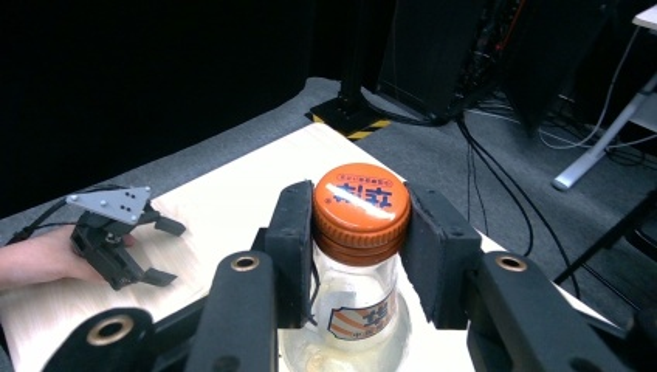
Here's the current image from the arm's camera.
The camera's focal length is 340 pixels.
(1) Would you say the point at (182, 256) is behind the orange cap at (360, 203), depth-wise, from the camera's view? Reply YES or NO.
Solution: YES
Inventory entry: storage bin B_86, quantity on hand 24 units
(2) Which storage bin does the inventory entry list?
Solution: B_86
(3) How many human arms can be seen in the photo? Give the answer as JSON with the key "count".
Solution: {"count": 1}
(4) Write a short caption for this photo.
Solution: Gripper holding an orange-capped bottle
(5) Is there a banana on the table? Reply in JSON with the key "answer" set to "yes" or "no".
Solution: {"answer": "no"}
